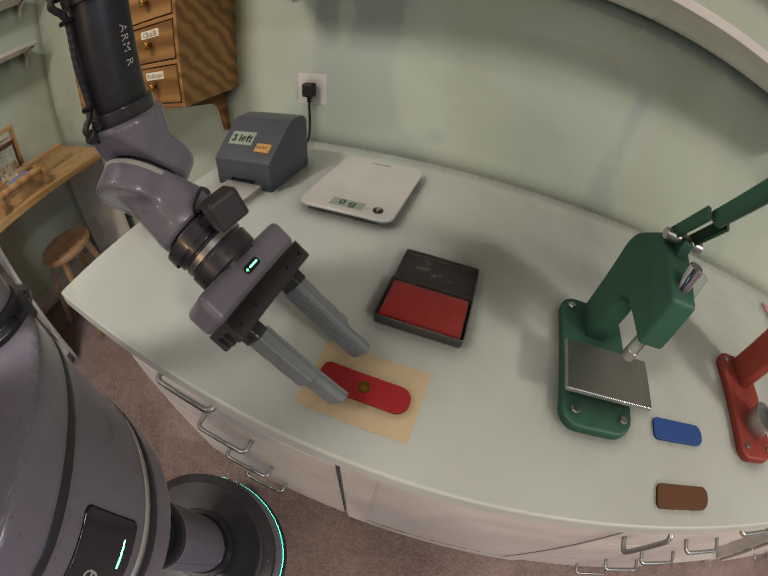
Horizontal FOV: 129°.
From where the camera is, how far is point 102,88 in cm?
15.7

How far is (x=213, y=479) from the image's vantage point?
750 mm

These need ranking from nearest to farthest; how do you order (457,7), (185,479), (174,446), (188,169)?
(188,169) → (457,7) → (185,479) → (174,446)

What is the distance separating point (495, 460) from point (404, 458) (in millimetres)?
90

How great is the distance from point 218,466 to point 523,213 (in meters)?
1.222

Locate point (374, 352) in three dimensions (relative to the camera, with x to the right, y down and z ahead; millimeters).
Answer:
(-11, 72, 376)

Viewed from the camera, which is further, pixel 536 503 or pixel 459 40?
pixel 459 40

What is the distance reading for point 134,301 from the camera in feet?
1.289

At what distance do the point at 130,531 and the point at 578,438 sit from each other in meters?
0.487

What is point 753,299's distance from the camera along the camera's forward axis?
0.522 meters

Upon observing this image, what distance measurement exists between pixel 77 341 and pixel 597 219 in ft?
7.200

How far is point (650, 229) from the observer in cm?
63.7

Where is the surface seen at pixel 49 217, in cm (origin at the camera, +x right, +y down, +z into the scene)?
(-189.0, -39.8, 124.3)

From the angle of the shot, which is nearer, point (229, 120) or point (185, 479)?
point (185, 479)

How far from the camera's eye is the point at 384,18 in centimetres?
55.5

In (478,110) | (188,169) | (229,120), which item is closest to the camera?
(188,169)

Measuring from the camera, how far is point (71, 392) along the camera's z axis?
0.692 feet

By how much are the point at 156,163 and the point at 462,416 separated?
36.6cm

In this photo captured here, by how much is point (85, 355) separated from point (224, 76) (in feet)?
4.830

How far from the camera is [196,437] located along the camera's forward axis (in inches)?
41.89

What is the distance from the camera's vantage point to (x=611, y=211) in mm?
657

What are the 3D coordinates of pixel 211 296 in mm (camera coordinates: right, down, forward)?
(-130, 6, 235)

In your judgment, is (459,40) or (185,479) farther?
(185,479)
